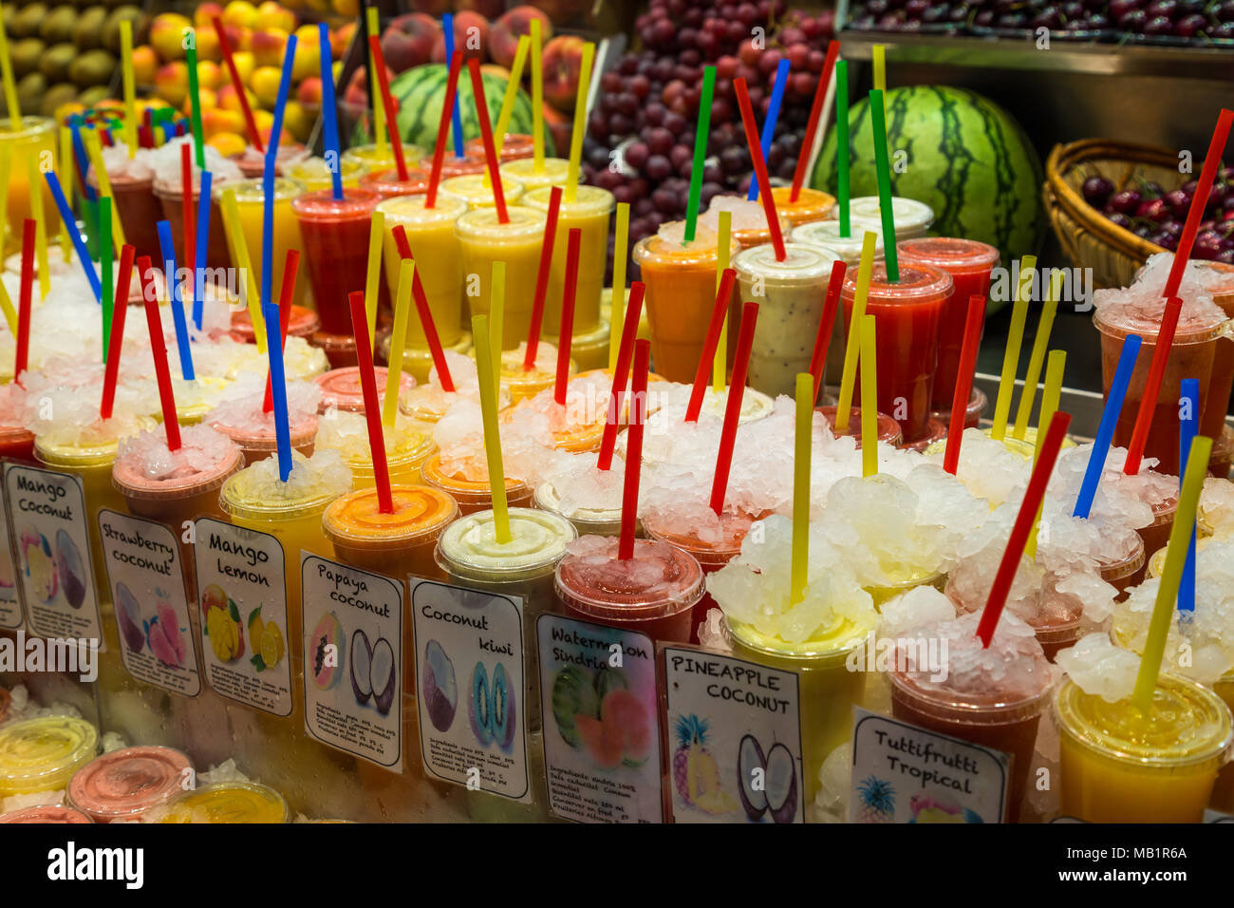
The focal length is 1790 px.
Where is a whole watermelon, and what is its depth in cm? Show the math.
Position in the image: (951, 164)
Edge pixels: (850, 118), (1043, 209)
Size in the image = sqrt((1043 - 850)^2 + (209 - 118)^2) = 213 px
Real size: about 25.2 cm
Depth = focal length * real size / size in the image = 1790 * 25.2 / 213 = 211.8 cm
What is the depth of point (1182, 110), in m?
2.01
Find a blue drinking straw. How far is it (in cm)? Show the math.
Position in the image: (1107, 425)
Edge pixels: (1080, 517), (1134, 335)
Size in the image = sqrt((1134 - 1080)^2 + (517 - 335)^2) = 190 px
Real size: about 11.9 cm
Depth = focal length * real size / size in the image = 1790 * 11.9 / 190 = 112.1 cm
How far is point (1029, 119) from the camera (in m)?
2.19
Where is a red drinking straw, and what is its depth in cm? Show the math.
Position in the image: (1022, 526)
Edge pixels: (982, 643), (1064, 413)
Size in the image = sqrt((1064 - 982)^2 + (643 - 413)^2) = 244 px
Real size: about 13.7 cm
Depth = focal length * real size / size in the image = 1790 * 13.7 / 244 = 100.5 cm
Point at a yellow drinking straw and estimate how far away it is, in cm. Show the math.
Position in the image: (1171, 574)
Edge pixels: (1144, 717), (1204, 438)
Size in the image = sqrt((1204 - 1144)^2 + (717 - 438)^2) = 285 px
Real size: about 15.5 cm
Depth = focal length * real size / size in the image = 1790 * 15.5 / 285 = 97.4 cm
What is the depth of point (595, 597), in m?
1.12
